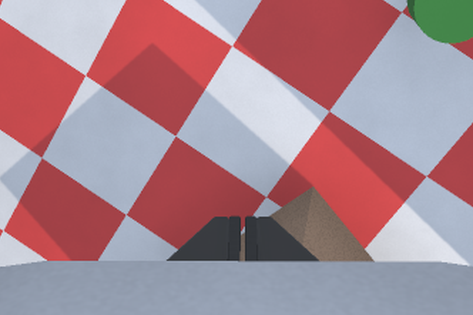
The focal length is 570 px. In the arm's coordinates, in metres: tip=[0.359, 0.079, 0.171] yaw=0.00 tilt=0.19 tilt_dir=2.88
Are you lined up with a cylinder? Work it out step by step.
Cylinder: at (450, 3)
Where the gripper would land: (309, 64)
Error right in the image ≈ 0.056 m
Error up in the image ≈ 0.033 m
Image right, in the arm's axes = (cos(yaw), sin(yaw)) = (cos(0.00), sin(0.00)) = (1.000, 0.000)
Image up, in the arm's axes = (-sin(yaw), cos(yaw)) = (0.000, 1.000)
Move = error right × image right + error up × image up = 0.056 × (1.000, 0.000) + 0.033 × (0.000, 1.000) = (0.056, 0.033) m
Goal = tip + move = (0.359, 0.079) + (0.056, 0.033) = (0.415, 0.112) m
Length of the move = √(0.056² + 0.033²) = 0.065 m
Lined up (within 0.02 m)? 0.065 ≥ 0.02, so no
